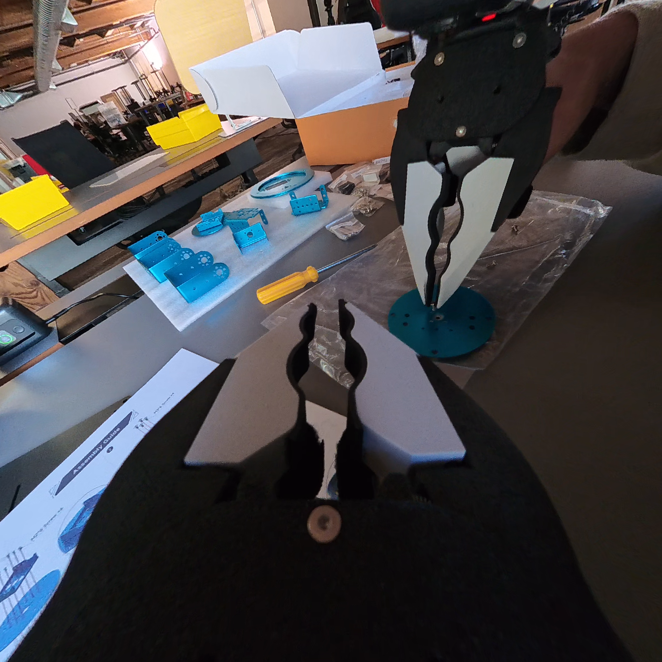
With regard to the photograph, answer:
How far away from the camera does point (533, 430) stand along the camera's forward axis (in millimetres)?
157

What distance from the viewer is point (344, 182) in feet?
1.484

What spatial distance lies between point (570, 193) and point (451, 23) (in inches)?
10.83

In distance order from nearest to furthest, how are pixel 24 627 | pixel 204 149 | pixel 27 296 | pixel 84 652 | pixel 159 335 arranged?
pixel 84 652, pixel 24 627, pixel 159 335, pixel 204 149, pixel 27 296

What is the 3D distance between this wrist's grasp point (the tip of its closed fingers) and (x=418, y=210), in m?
0.104

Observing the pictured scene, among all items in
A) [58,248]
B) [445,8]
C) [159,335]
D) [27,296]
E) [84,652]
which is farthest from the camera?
[27,296]

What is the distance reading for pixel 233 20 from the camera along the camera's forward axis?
99.0cm

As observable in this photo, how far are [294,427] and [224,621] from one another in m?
0.036

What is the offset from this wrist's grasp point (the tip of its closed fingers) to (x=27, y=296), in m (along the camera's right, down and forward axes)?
(-2.029, -0.220, 1.705)

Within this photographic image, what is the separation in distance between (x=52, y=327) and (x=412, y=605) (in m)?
0.565

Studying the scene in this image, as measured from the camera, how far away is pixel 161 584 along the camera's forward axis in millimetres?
43

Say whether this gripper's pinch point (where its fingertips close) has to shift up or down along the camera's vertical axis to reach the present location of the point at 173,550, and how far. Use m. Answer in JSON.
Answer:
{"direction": "down", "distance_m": 0.051}

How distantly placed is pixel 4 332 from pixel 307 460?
451 millimetres

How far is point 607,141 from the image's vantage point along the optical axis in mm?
207

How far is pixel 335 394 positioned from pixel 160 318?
0.867 feet

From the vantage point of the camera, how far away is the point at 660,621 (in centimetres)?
10.5

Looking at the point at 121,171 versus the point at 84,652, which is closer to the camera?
the point at 84,652

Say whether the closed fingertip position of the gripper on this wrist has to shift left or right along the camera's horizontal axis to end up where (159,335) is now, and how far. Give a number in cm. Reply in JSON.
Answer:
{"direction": "left", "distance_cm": 19.8}

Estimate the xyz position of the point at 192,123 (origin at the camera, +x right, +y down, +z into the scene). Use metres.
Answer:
(-0.606, -0.907, 1.215)

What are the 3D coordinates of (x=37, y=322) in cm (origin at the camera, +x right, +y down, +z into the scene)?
(-40.4, -1.2, 38.2)

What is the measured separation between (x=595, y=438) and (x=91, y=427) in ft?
1.220

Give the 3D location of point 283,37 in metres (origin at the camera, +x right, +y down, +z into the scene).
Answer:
(-0.126, -0.783, 0.739)

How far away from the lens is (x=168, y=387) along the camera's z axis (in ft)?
0.847

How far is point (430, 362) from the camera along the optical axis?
0.308 ft

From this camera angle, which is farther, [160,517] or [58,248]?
[58,248]

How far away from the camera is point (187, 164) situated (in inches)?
40.09
